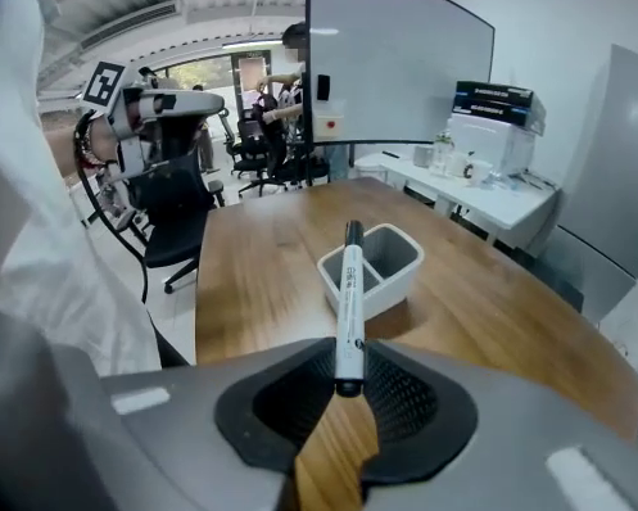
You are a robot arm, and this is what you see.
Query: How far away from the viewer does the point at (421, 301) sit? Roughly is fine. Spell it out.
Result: twenty-seven centimetres
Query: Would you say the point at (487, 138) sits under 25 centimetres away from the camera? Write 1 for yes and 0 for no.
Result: 0
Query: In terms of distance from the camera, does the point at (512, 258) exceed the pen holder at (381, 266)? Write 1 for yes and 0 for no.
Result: 1
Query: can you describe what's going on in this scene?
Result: a gripper is holding a marker upright over a wooden table, with a small light-colored divided container just behind it. around the table there are office chairs, a whiteboard and a white side table with stuff on it. someone in white is close by on the left, and another person is partly visible near the whiteboard.
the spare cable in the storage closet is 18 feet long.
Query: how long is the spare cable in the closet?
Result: the spare cable is 18 feet long.
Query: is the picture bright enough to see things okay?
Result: yes, the room is brightly lit, though the background looks a bit soft.
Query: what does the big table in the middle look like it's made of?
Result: it looks like wood, with a brown grain running across the top.
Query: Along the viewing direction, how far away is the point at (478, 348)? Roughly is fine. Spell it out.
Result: twenty centimetres
